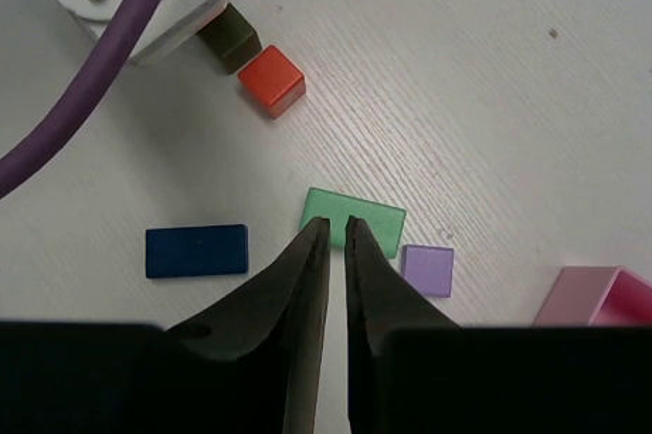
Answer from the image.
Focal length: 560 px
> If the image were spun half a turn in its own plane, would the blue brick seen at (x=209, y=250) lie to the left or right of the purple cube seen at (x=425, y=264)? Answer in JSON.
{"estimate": "right"}
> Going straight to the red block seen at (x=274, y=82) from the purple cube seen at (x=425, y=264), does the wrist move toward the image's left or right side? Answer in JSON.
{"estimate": "left"}
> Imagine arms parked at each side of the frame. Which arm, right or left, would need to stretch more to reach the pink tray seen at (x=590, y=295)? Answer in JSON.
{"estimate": "left"}
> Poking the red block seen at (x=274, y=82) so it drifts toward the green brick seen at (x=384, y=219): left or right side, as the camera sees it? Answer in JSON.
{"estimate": "left"}
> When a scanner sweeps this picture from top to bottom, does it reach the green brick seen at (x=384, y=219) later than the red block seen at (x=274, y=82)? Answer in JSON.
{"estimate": "yes"}
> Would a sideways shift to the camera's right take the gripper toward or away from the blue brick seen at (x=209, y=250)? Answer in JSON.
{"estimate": "away from"}
